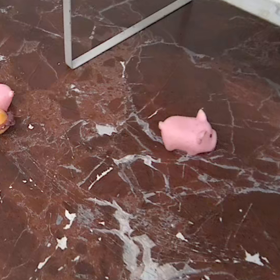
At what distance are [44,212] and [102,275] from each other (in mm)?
69

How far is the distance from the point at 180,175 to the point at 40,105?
160mm

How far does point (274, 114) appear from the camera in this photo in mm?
413

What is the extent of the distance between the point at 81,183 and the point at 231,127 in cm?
15.5

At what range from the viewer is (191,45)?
46.9 centimetres

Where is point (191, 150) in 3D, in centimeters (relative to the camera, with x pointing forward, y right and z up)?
(36.1, 4.1, -0.9)

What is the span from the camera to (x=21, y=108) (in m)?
0.38

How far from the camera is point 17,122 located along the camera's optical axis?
14.48 inches

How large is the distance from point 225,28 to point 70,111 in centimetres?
22.3

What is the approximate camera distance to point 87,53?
1.446ft

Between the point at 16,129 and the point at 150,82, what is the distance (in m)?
0.16

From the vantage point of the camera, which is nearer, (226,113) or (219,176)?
(219,176)

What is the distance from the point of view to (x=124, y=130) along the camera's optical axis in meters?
0.38

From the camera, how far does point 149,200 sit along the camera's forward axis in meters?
0.33

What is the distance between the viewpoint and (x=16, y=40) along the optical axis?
1.487ft

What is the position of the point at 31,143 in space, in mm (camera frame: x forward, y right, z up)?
(353, -110, -5)

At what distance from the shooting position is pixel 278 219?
1.124 feet

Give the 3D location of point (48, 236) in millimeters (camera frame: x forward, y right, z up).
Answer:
(298, -77, -79)

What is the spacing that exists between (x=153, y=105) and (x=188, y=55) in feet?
0.29
